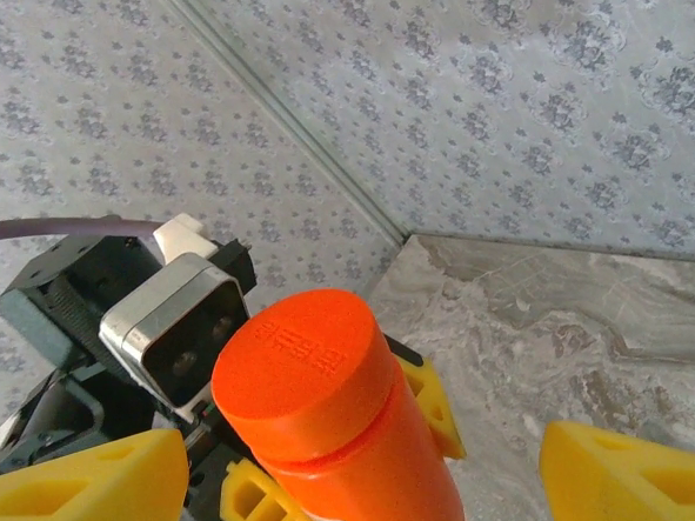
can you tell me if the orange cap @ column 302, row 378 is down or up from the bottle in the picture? up
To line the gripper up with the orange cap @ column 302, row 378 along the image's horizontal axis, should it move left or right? left
